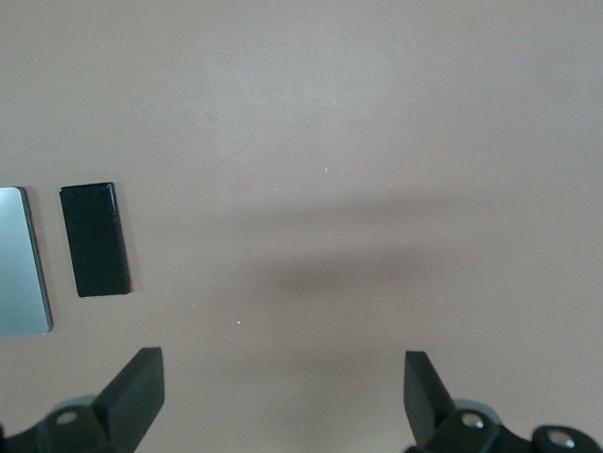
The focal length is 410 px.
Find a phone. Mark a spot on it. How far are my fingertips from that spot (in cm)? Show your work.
Where the fingertips would meet: pixel (288, 360), depth: about 16.4 cm
Phone: pixel (95, 239), depth: about 56.1 cm
Ahead = object depth - fingertip depth = 56.1 - 16.4 = 39.7 cm
Right of the fingertips: about -29.1 cm
Down from the fingertips: about -2.0 cm
Straight-line distance = sqrt(ahead^2 + right^2 + down^2) = sqrt(39.7^2 + (-29.1)^2 + (-2.0)^2) = 49.3 cm
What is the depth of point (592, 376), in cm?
59.7
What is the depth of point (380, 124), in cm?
54.4
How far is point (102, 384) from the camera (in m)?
0.602
